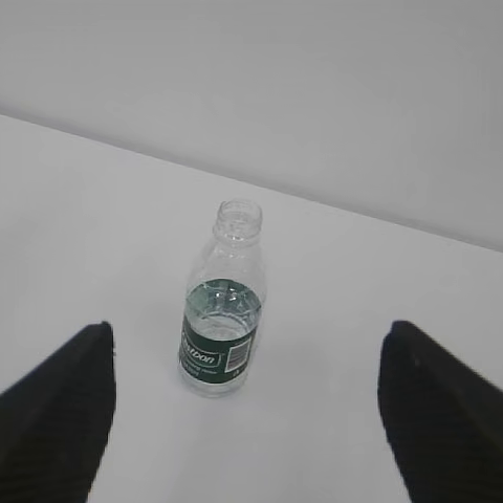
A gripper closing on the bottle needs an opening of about 2.2 inches.
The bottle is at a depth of 14.2 inches.
